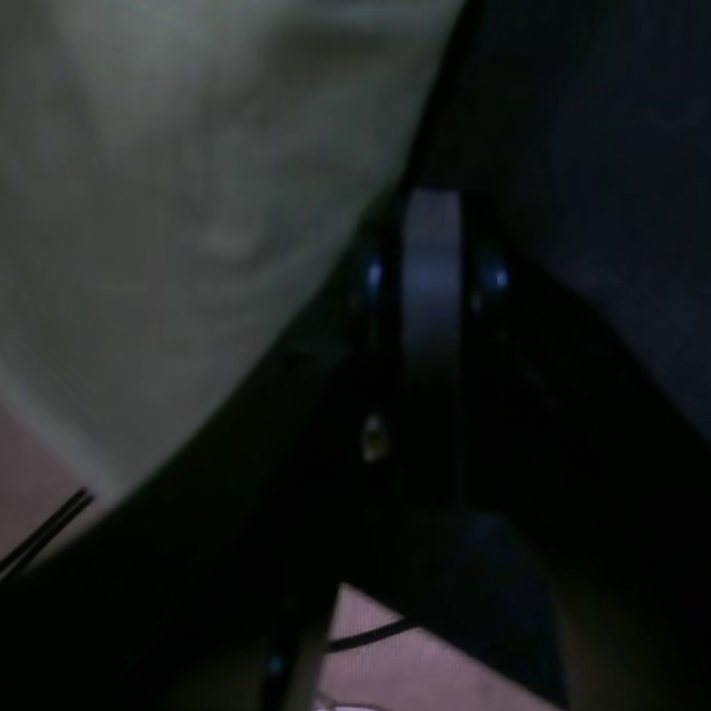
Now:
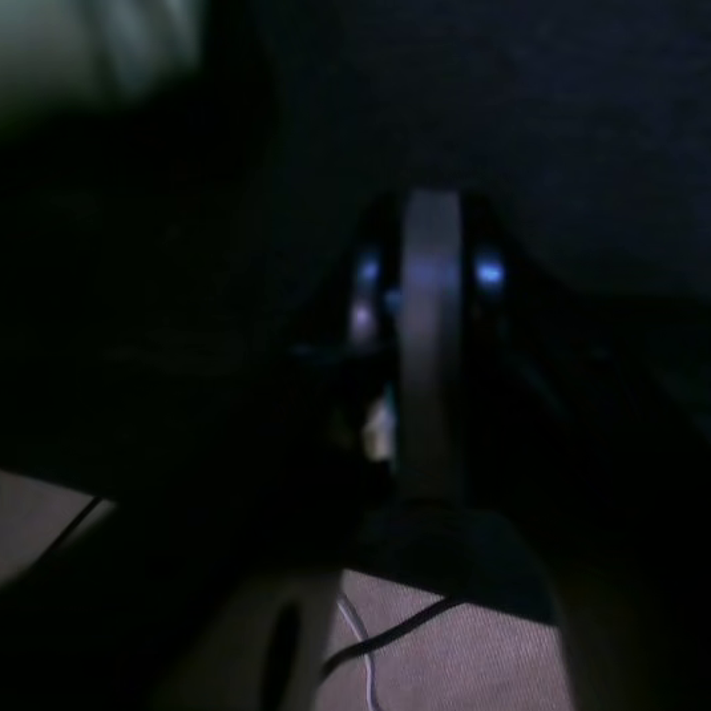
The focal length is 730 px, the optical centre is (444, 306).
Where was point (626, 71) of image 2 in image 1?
out of view
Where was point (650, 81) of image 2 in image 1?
out of view
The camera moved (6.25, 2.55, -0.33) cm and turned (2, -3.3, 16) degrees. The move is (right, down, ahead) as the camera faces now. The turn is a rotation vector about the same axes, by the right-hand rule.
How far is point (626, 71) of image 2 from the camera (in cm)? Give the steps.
In image 1: out of view, so can't triangulate
Depth ≈ 12.5 cm
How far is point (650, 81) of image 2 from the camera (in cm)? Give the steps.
In image 1: out of view, so can't triangulate
Depth ≈ 12.5 cm
